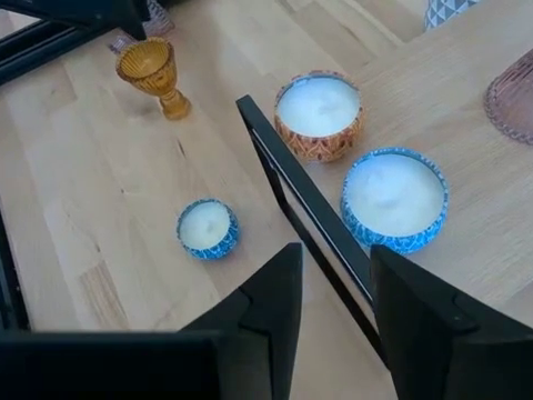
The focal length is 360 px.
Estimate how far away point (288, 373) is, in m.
0.08
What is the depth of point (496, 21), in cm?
30.1
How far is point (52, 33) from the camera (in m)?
0.56
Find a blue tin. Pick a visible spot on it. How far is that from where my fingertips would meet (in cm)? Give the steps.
Where the fingertips would meet: pixel (341, 259), depth ≈ 10.9 cm
Blue tin: pixel (394, 195), depth ≈ 21.3 cm
Forward = object depth - fingertip depth = 21.3 - 10.9 = 10.4 cm
Right of the fingertips ≈ 4.2 cm
Down from the fingertips ≈ -2.0 cm
Straight-line distance = √(forward² + right² + down²) = √(10.4² + 4.2² + (-2.0)²) = 11.4 cm
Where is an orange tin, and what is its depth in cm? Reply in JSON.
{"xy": [317, 113], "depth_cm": 24.5}
